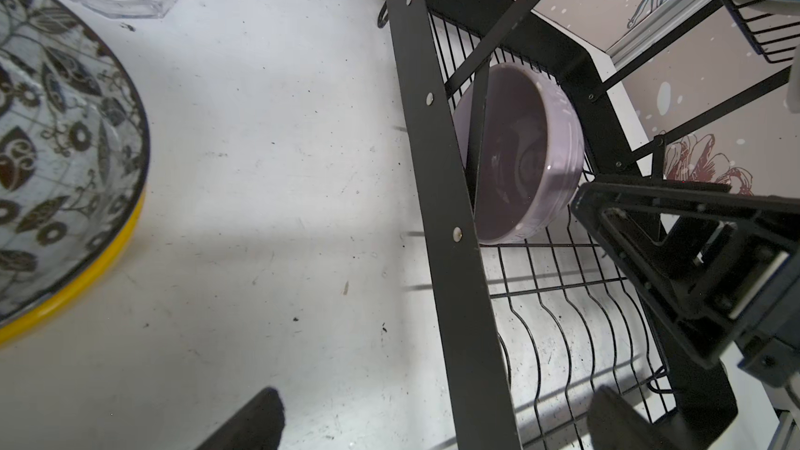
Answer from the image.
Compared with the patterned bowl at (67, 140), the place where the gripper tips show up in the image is lower.
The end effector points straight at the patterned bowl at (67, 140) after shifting 13.6cm to the left and 5.9cm up.
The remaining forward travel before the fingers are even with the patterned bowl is 5.8cm.
